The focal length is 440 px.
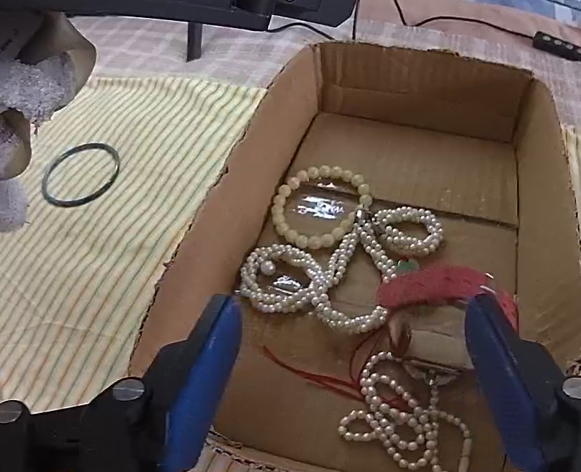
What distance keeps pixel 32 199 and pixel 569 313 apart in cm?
36.0

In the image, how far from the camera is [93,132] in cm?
35.1

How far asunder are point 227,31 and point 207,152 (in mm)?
202

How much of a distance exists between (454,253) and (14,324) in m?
0.279

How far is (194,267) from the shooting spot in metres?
0.203

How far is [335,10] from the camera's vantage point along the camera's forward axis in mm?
146

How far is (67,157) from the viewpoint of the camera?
33.8 cm

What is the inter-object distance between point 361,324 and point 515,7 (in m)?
0.511

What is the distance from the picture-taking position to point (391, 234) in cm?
24.4

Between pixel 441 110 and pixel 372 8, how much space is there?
0.747 feet

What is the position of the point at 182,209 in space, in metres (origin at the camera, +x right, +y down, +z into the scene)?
(-0.072, -0.016, 0.288)

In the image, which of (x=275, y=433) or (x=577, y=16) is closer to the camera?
(x=275, y=433)

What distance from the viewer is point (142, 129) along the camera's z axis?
345mm

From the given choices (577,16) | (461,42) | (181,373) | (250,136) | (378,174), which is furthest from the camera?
(577,16)

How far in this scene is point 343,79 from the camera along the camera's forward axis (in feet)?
0.991

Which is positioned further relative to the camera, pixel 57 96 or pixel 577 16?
pixel 577 16

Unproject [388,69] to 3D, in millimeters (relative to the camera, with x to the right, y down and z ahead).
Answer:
(66, -115, 286)

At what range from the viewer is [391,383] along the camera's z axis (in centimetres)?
19.6

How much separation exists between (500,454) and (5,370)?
0.277 meters

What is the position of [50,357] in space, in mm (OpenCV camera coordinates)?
(-144, 75, 231)

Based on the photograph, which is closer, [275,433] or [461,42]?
[275,433]

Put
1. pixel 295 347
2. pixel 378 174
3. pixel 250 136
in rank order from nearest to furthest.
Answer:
pixel 295 347, pixel 250 136, pixel 378 174

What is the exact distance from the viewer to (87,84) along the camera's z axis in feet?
1.303
